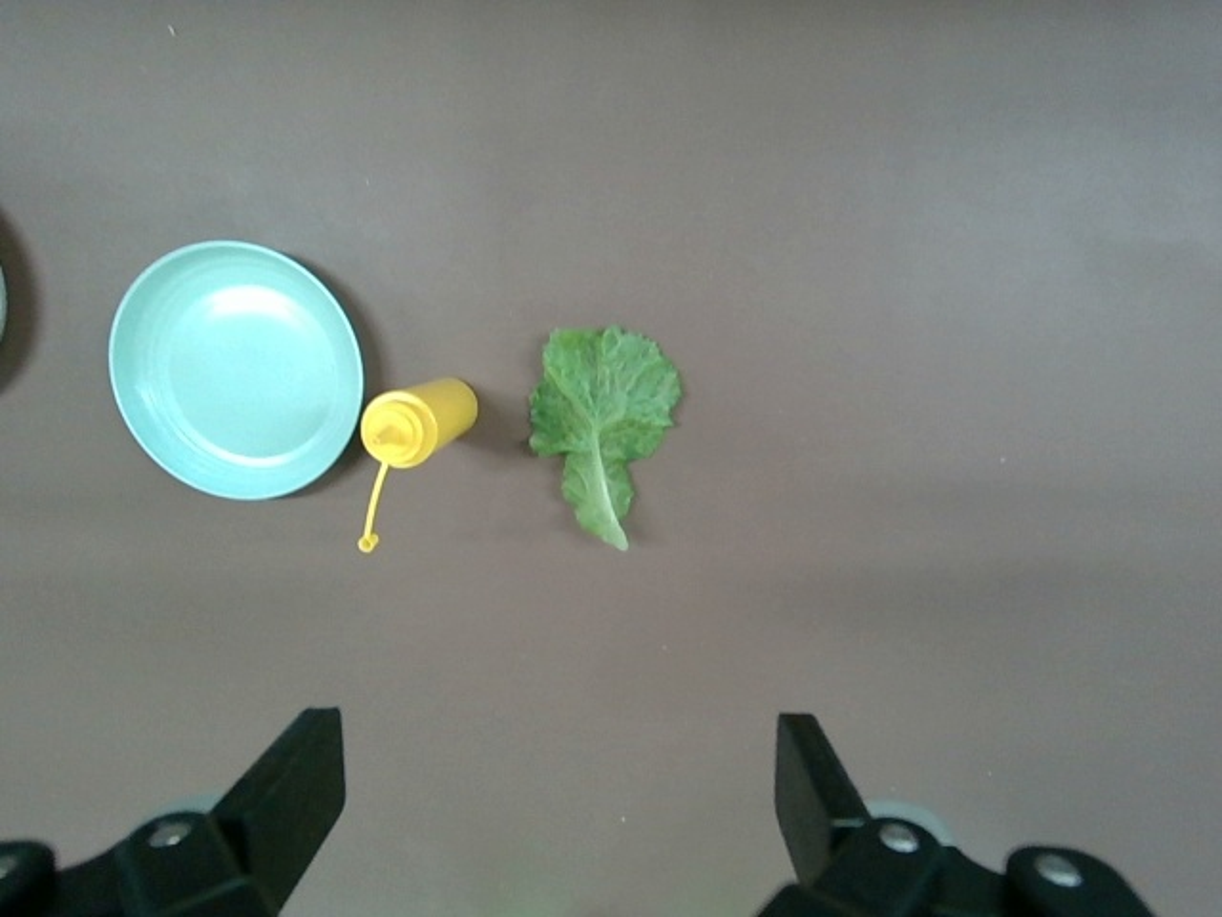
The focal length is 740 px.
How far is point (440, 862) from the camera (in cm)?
67.9
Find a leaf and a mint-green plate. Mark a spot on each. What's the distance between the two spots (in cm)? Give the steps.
Leaf: at (604, 400), depth ≈ 56.9 cm
Mint-green plate: at (235, 354), depth ≈ 58.2 cm
Gap across the image ≈ 29.5 cm
Depth gap = 58.2 - 56.9 = 1.3 cm
Total distance = sqrt(gap across the image^2 + depth gap^2) = sqrt(29.5^2 + 1.3^2) = 29.5 cm
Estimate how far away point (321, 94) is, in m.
0.55
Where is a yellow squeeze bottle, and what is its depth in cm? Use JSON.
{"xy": [413, 421], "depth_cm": 44.4}
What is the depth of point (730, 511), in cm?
60.6
